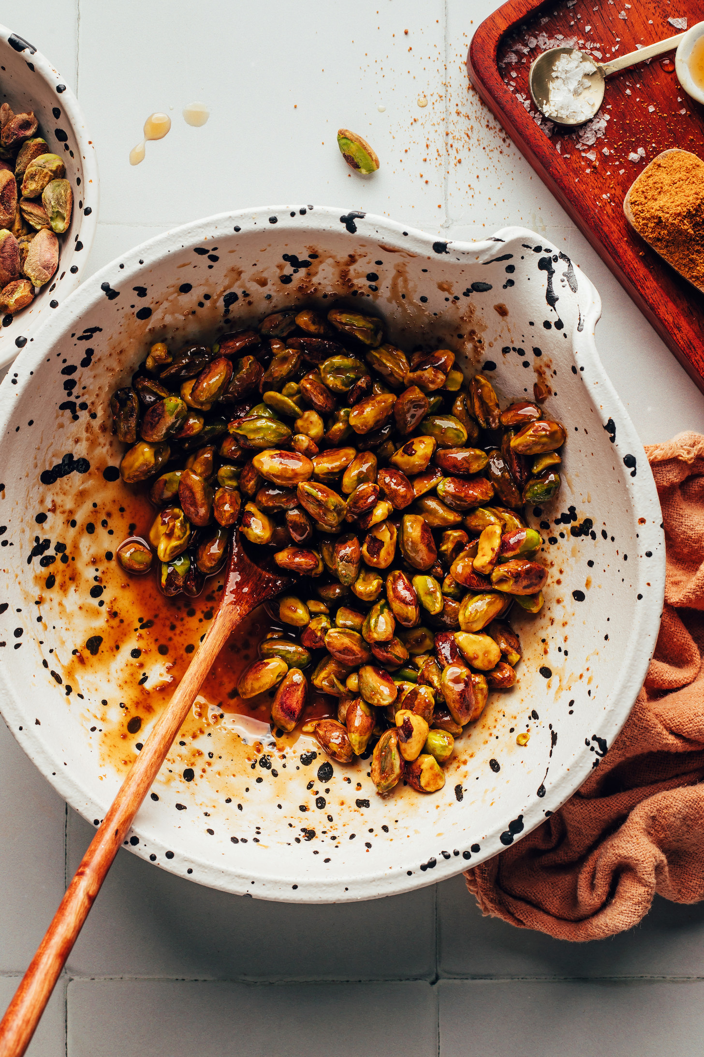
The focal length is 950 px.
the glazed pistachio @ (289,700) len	1.7 cm.
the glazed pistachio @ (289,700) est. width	0.9 cm.
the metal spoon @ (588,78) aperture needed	2.1 cm.
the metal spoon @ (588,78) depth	30.1 cm.
